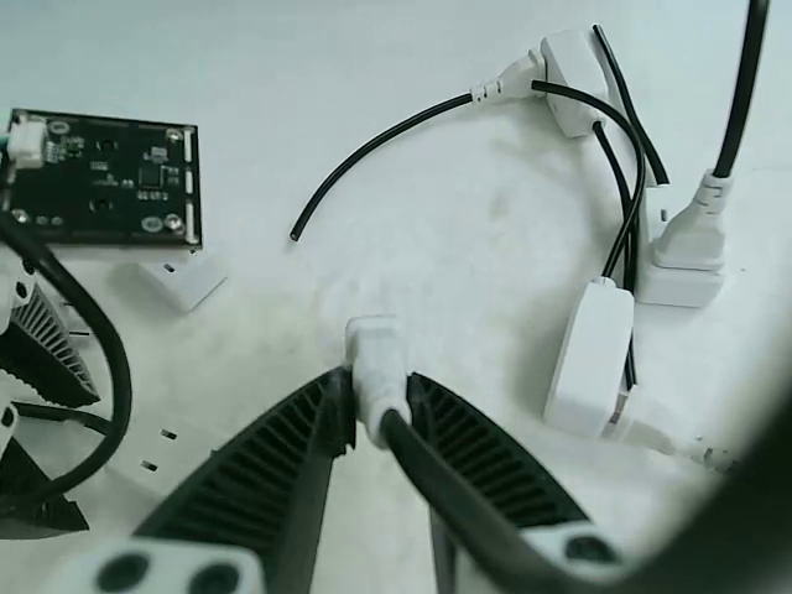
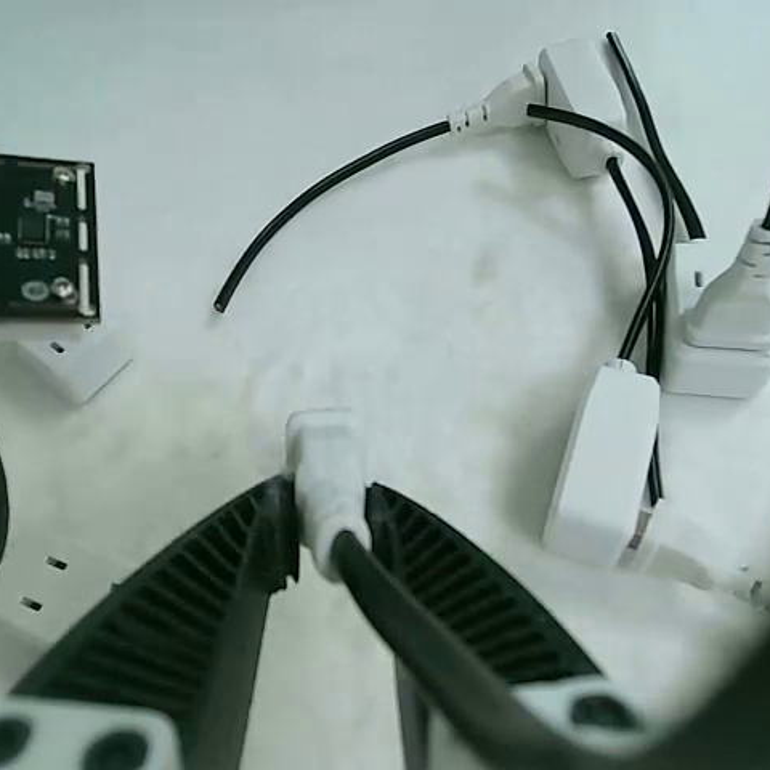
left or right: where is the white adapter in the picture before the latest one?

right

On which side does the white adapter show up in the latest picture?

right

